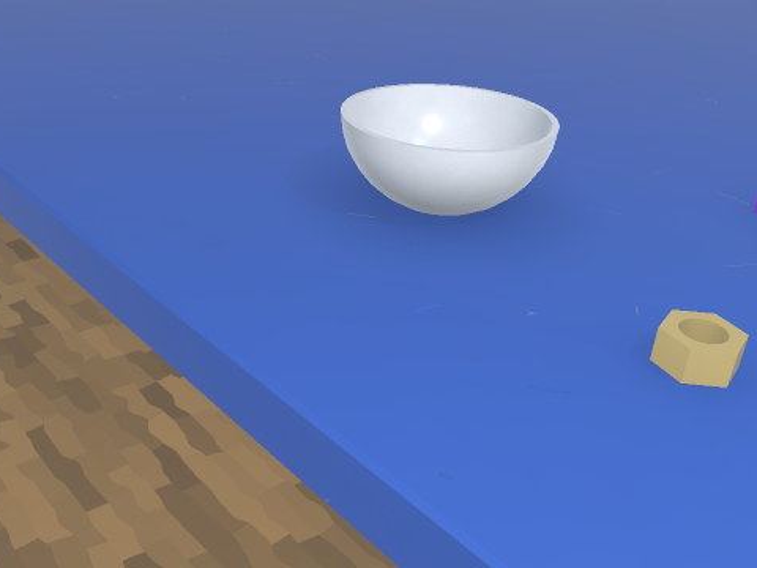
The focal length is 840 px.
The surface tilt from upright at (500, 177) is 20°.
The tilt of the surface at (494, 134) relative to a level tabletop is 62°.
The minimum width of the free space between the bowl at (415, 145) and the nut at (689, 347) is 9.5 cm.
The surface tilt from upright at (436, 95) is 8°.
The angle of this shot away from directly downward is 61°.
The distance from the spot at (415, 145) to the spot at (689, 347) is 13.7 cm.
